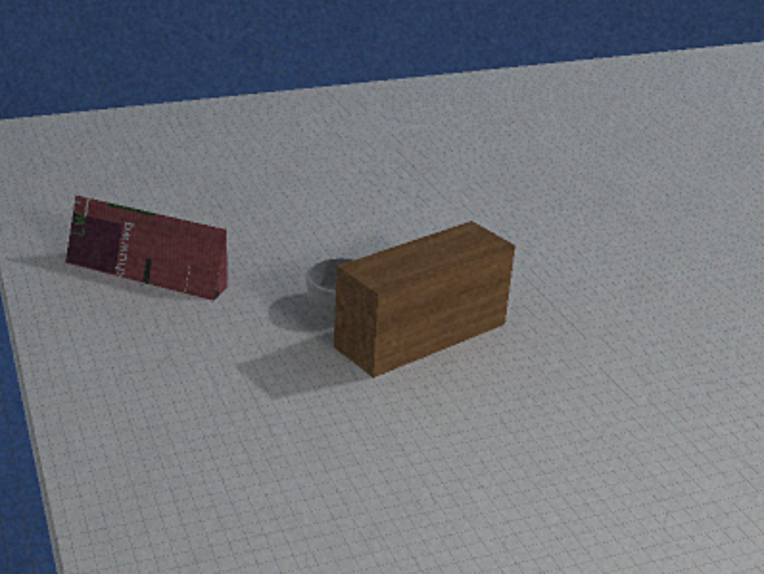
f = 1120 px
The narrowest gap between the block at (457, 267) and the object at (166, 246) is 10.7 centimeters.
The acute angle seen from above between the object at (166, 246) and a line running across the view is 20 degrees.
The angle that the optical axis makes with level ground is 30 degrees.
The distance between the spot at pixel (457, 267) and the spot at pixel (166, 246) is 23.0 centimeters.
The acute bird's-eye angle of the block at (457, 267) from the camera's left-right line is 39 degrees.
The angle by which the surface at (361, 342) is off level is 90 degrees.
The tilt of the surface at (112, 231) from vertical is 23 degrees.
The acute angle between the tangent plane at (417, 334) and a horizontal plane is 90 degrees.
